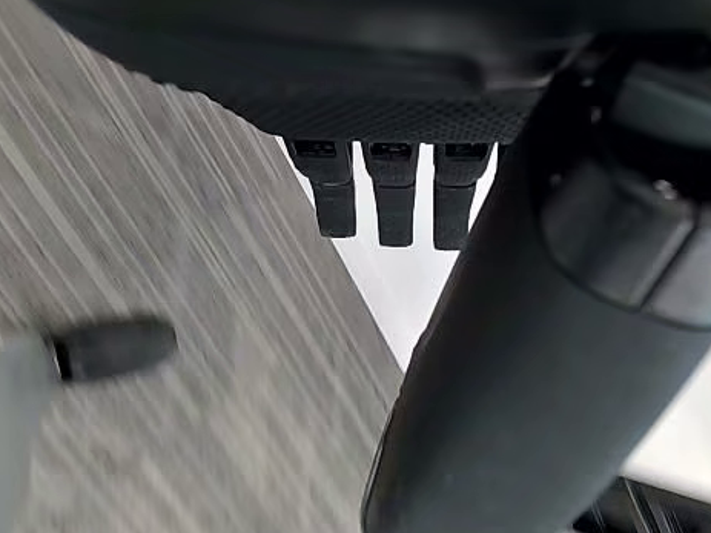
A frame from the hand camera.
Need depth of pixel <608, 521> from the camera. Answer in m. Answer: 0.453 m
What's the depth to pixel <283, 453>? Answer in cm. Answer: 62.0 cm
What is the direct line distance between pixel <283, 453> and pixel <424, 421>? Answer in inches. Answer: 24.2 in
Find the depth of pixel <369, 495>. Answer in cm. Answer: 7.3 cm
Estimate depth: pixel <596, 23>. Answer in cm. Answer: 4.3 cm
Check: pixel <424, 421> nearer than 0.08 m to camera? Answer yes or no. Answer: yes
